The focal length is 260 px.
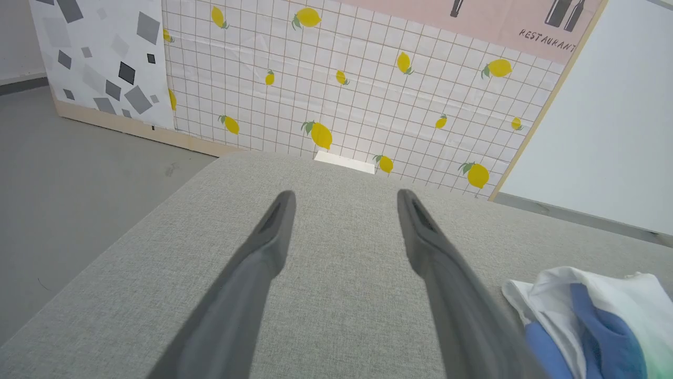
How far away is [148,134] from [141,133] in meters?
0.04

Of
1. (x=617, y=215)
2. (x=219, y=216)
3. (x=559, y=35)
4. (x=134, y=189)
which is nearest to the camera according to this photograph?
(x=219, y=216)

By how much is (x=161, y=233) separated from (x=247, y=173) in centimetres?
15.1

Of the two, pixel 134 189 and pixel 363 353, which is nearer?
pixel 363 353

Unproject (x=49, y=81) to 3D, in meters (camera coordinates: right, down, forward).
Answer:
(-1.167, -0.401, 0.991)

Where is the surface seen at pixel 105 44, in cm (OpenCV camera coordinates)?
(-82.0, -48.2, 88.4)

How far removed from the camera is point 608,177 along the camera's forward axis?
1.06m

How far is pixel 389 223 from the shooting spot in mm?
335

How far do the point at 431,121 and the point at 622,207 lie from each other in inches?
42.44

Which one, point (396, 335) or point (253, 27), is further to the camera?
point (253, 27)

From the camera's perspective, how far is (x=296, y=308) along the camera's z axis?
0.21 metres

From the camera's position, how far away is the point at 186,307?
0.20 meters

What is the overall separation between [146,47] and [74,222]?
0.61 m

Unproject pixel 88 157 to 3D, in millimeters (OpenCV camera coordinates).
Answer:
(-929, -82, 938)

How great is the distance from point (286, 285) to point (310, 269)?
3.0 cm

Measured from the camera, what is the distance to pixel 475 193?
0.98 metres

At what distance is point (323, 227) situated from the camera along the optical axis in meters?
0.31

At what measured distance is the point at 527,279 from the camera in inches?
11.42

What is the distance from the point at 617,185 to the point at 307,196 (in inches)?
57.73

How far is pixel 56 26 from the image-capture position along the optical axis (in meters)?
0.87

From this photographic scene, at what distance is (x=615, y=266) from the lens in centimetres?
34.5

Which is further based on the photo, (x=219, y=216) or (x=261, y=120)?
(x=261, y=120)

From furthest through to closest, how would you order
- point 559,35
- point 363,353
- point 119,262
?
1. point 559,35
2. point 119,262
3. point 363,353
